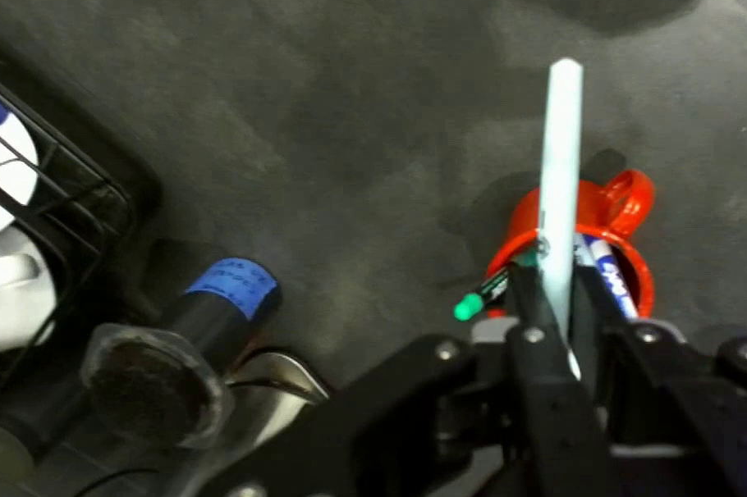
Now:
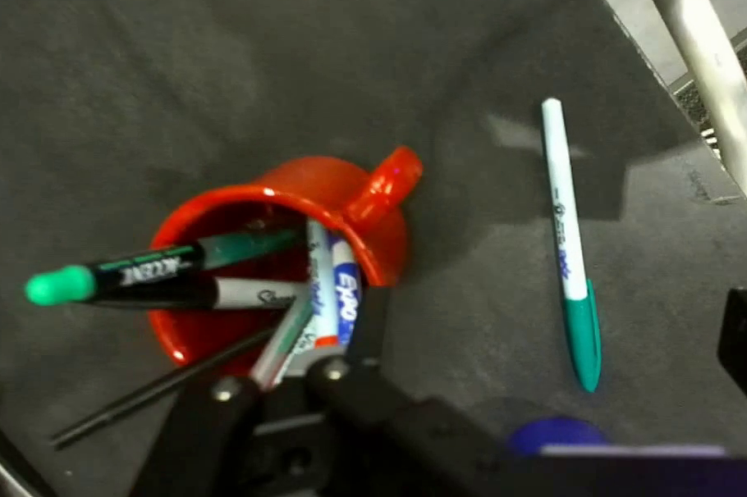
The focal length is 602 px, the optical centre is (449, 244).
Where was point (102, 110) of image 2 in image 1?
[398, 174]
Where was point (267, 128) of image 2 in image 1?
[515, 165]
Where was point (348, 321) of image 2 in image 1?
[619, 295]
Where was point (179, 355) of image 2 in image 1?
hidden
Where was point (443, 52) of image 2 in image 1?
[642, 89]
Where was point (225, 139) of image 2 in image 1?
[485, 178]
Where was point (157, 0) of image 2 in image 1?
[430, 95]
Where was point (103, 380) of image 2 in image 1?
hidden
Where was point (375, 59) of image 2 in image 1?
[590, 104]
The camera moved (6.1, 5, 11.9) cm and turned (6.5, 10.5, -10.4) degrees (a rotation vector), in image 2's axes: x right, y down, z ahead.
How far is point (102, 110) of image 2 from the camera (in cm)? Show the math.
In image 1: (398, 174)
Lens distortion: small
Without the rotation = (398, 174) rotated by (-6.5, -10.5, 10.4) degrees = (293, 223)
Disparity in x = 293 - 102 = 191 px
Pixels from centre = 293 - 449 = -156 px
Depth = (focal length * move right - pixels from centre * move ahead) / disparity = (602 * 6.1 - (-156) * 11.9) / 191 = (3672.2 - (-1856.4)) / 191 = 5528.6 / 191 = 28.9 cm
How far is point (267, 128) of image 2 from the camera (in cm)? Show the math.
In image 1: (515, 165)
Lens distortion: small
Without the rotation = (515, 165) rotated by (-6.5, -10.5, 10.4) degrees = (412, 237)
Disparity in x = 412 - 267 = 145 px
Pixels from centre = 412 - 449 = -37 px
Depth = (focal length * move right - pixels from centre * move ahead) / disparity = (602 * 6.1 - (-37) * 11.9) / 145 = (3672.2 - (-440.3)) / 145 = 4112.5 / 145 = 28.4 cm
